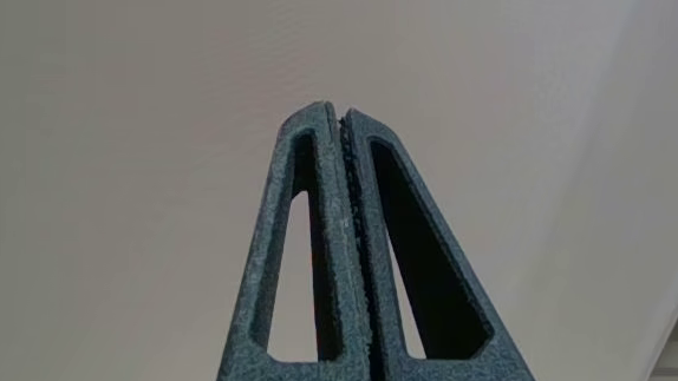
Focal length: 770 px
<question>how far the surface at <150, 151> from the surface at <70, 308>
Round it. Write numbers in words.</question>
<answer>Twenty-one centimetres.</answer>
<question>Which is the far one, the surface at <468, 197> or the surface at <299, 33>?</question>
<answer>The surface at <468, 197>.</answer>
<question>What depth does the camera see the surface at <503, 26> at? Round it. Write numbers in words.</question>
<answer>Fifty-five centimetres.</answer>
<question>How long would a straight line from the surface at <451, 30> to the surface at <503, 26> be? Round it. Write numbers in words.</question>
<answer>Four centimetres.</answer>
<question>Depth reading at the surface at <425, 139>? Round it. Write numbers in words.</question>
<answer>Sixty centimetres.</answer>
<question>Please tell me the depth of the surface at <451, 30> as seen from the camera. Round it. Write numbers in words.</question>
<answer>Fifty-five centimetres.</answer>
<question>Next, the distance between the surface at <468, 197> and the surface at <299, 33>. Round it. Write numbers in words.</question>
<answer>Twenty centimetres.</answer>
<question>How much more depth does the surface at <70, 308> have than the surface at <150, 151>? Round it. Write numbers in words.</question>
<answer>Eleven centimetres.</answer>
